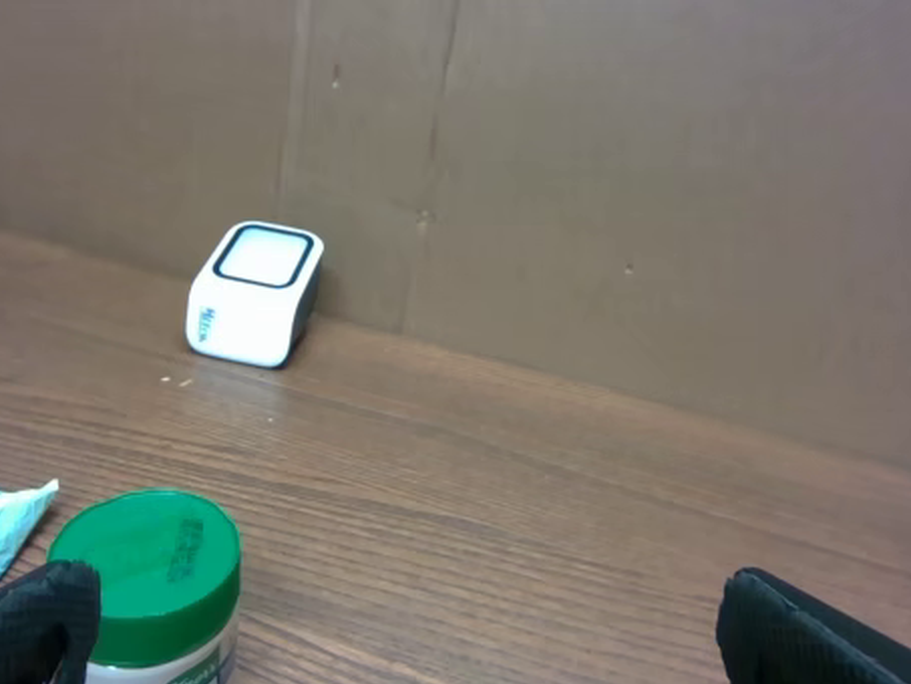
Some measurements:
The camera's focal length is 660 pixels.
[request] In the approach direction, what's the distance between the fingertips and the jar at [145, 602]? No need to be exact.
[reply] Looks like 9cm.
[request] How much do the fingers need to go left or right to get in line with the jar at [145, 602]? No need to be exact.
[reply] Roughly 9cm to the left for the jar at [145, 602].
